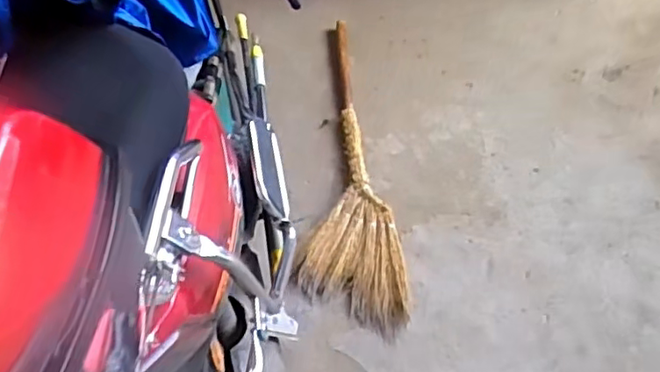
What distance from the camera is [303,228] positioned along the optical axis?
1723 mm

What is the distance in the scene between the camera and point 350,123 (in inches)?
77.17

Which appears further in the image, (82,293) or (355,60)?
(355,60)

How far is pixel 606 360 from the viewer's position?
1.443 metres

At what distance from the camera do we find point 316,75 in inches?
82.16

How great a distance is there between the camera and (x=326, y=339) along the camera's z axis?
4.940 feet

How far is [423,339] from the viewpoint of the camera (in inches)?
58.87

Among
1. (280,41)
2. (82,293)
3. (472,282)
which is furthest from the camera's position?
(280,41)

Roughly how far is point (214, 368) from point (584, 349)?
95.1 centimetres

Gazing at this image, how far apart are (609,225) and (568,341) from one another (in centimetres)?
39.7

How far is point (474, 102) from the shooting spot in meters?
2.048

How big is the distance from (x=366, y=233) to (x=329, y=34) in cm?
92.2

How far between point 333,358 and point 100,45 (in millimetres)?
880

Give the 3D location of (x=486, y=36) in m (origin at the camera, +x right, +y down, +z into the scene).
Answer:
(0.565, -0.540, 2.206)

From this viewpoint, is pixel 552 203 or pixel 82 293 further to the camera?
pixel 552 203

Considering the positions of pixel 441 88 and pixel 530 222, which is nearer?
pixel 530 222

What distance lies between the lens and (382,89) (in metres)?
2.253

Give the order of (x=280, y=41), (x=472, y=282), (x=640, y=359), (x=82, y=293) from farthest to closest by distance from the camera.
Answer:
(x=280, y=41) → (x=472, y=282) → (x=640, y=359) → (x=82, y=293)

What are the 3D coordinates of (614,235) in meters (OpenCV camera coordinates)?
(0.774, 0.135, 1.662)

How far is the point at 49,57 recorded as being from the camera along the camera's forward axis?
43.78 inches

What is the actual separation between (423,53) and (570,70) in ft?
1.686

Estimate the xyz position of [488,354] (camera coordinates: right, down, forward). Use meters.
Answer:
(0.378, 0.403, 1.458)

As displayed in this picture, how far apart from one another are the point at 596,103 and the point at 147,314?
67.38 inches
